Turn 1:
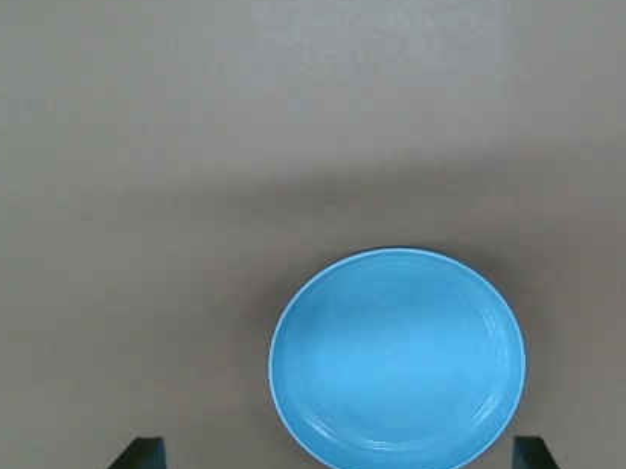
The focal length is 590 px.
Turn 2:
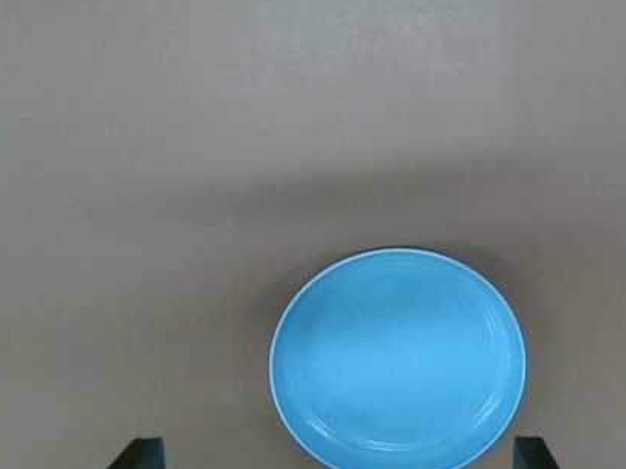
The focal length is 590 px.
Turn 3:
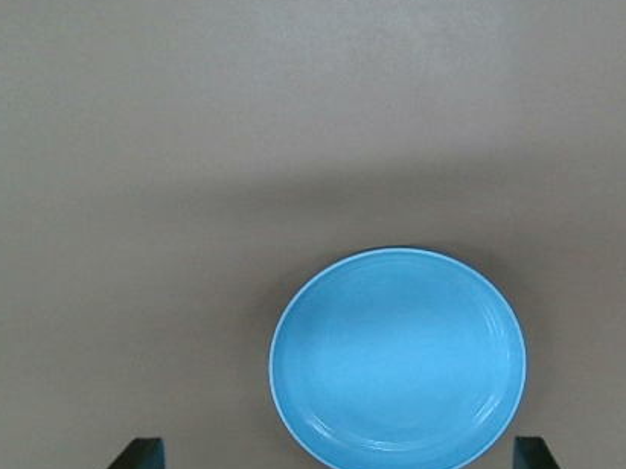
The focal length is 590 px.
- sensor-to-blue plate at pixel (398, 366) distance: 0.470 m
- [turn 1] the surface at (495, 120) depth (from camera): 0.422 m
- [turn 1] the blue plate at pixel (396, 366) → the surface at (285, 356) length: 0.089 m
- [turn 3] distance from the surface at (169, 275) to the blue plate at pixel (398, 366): 0.193 m
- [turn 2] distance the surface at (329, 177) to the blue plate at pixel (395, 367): 0.161 m
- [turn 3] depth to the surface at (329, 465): 0.471 m
